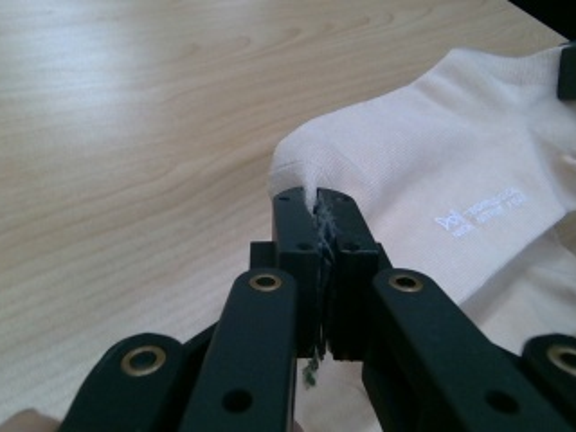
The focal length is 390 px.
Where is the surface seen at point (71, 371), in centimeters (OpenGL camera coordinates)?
(-7.6, -5.4, -13.2)

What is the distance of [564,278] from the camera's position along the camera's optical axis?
220 millimetres

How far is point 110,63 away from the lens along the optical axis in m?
0.23

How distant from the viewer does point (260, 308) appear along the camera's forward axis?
0.07 meters

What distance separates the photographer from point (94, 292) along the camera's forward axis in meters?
0.15

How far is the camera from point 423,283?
7.4 cm

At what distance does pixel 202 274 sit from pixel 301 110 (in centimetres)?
13.4

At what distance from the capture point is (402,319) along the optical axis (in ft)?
0.21

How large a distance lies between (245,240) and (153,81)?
0.395 feet

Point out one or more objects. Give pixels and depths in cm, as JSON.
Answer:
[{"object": "cloth", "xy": [431, 170], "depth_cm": 14.6}]

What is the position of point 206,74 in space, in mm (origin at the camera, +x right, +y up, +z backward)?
(-53, 90, -248)

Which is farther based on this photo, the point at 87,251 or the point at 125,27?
the point at 125,27

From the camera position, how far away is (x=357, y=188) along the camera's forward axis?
0.385 feet

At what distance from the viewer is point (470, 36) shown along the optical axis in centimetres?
39.4

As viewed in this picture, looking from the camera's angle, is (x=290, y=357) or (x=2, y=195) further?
(x=2, y=195)

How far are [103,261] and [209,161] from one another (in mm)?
76

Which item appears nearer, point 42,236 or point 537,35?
point 42,236

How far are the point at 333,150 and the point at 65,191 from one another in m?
0.13
